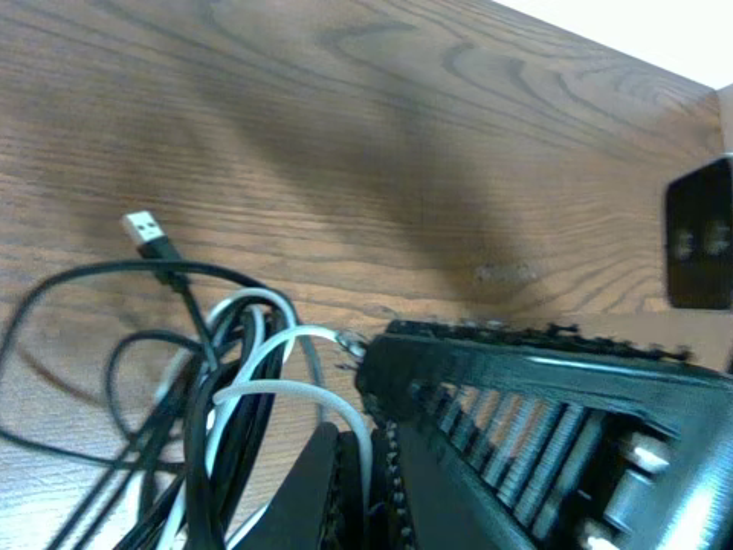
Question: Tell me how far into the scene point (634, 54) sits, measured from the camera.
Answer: 26.6 inches

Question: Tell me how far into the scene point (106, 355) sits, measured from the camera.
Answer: 12.3 inches

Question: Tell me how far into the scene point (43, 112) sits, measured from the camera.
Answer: 12.4 inches

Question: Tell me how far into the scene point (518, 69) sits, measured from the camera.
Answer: 21.8 inches

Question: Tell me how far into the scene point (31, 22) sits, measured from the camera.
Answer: 12.5 inches

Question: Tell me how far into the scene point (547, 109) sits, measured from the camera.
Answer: 22.4 inches

